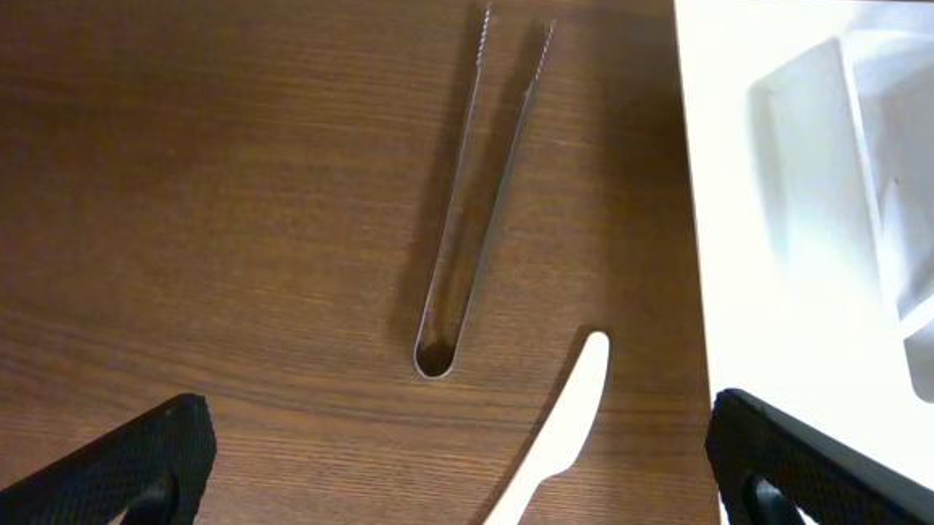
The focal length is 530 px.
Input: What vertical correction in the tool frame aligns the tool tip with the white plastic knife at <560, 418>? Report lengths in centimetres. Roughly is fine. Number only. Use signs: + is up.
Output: -14
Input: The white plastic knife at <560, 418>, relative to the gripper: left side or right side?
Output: right
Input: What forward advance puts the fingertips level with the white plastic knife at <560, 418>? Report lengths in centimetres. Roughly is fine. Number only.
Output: 14
